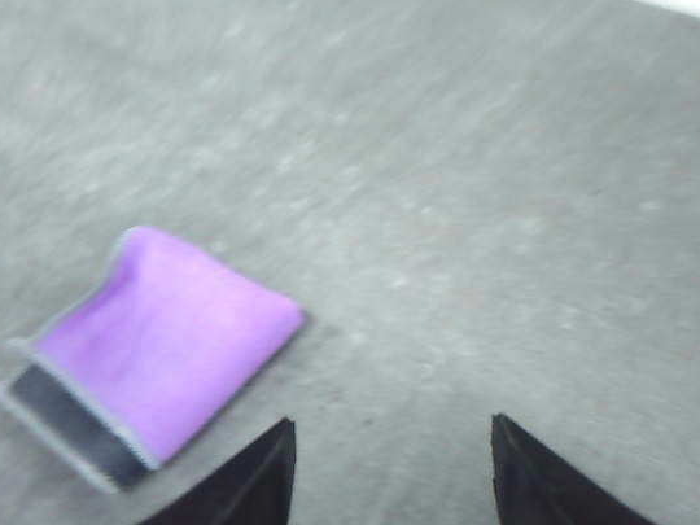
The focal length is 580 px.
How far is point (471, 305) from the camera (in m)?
0.378
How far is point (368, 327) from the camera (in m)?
0.370
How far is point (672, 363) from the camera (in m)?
0.348
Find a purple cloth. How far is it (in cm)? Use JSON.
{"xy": [176, 329], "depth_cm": 34.0}
